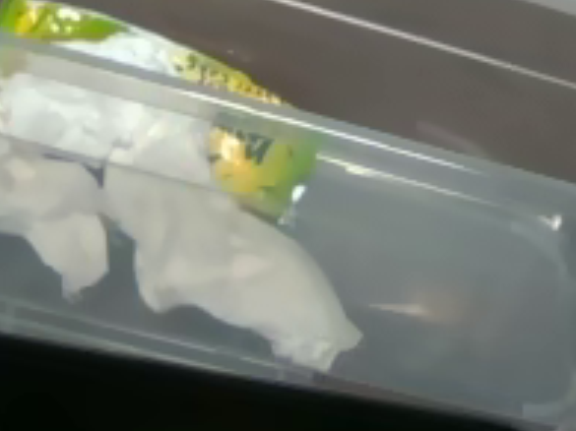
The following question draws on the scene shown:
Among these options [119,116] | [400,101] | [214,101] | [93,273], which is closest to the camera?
[214,101]

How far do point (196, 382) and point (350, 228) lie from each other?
2.34 inches

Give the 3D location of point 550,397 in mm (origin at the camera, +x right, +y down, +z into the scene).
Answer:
(87, 60, 316)

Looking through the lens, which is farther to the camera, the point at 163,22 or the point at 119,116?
the point at 163,22

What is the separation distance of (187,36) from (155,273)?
0.446ft

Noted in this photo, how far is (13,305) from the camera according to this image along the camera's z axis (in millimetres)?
309

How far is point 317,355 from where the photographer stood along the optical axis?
1.032 ft

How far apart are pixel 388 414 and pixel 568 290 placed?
6.5cm

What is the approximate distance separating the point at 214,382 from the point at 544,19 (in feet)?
0.620

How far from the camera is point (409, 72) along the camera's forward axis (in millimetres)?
393

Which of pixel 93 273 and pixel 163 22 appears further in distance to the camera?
pixel 163 22

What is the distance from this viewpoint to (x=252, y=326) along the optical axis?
0.312m

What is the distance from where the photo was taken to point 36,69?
0.257m

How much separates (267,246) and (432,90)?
0.437ft

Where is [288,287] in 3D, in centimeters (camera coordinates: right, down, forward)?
(0.1, 2.2, 30.9)

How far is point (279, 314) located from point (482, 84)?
137 millimetres

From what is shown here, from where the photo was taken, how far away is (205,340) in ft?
1.019

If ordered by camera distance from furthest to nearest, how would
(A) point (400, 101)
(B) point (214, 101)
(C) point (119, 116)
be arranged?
1. (A) point (400, 101)
2. (C) point (119, 116)
3. (B) point (214, 101)

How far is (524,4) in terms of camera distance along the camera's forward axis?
35.2 cm

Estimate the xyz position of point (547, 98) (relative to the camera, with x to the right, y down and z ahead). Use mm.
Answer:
(105, -47, 377)

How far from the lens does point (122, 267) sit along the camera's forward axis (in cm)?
31.2

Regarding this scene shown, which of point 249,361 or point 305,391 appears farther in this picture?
point 249,361

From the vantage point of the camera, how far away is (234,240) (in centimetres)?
29.9
